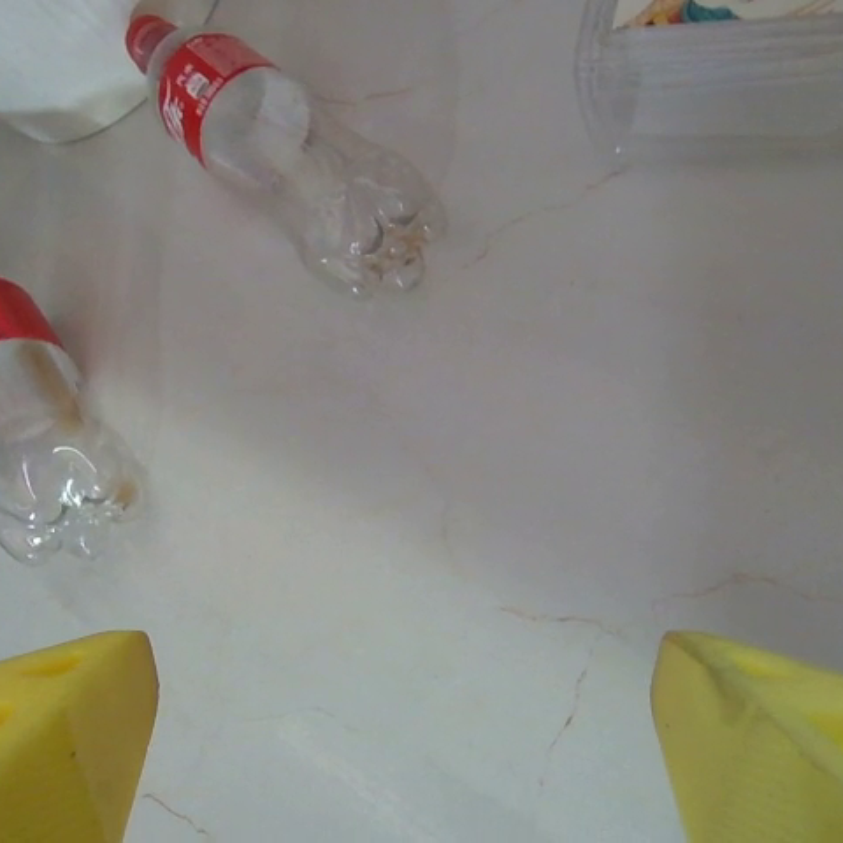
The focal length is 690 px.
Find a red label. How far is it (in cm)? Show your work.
Position in the image: (209, 60)
Endpoints: (171, 133), (236, 39)
Size in pixels = sqrt((236 - 171)**2 + (133 - 39)**2) = 114 px
Physical size ~ 5.5 cm
Distance from the camera = focal length * physical size / size in pixels = 690 * 5.5 / 114 = 33.3 cm
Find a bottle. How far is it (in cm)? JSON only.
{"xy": [350, 201], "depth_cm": 27.9}
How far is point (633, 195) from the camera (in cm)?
27.6
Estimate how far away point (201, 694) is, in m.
0.309
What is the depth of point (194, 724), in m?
0.307
